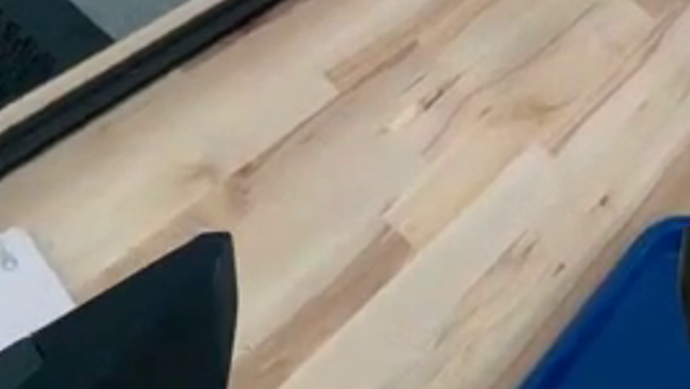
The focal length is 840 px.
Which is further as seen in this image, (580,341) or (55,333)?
(580,341)

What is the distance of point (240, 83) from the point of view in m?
0.642

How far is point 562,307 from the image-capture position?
0.608 m

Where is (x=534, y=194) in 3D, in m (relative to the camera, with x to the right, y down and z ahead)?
(0.149, -0.001, 0.651)

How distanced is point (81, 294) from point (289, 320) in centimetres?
13.3

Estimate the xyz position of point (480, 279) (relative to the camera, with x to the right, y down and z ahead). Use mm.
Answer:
(98, 60, 605)

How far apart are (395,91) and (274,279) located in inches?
7.57

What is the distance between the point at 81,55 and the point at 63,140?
39.4 centimetres

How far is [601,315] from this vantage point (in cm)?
60.2

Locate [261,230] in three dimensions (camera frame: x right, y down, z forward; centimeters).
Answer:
(-5.7, 2.4, 58.7)

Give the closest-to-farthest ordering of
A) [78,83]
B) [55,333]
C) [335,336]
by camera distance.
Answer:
1. [55,333]
2. [335,336]
3. [78,83]

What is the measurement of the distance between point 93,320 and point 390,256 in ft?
1.709

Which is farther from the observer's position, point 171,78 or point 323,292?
point 171,78

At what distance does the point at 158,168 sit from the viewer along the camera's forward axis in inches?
23.35

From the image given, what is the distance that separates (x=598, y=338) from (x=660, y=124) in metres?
0.222

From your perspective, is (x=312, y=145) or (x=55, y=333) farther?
(x=312, y=145)

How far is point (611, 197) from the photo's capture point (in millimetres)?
666

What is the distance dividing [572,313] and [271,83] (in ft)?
0.931

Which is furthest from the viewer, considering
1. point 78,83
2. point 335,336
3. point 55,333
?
point 78,83

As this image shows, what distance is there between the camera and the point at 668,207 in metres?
0.674

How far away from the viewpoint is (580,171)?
0.673 m

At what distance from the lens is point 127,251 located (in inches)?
22.04

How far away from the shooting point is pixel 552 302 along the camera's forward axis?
0.609m
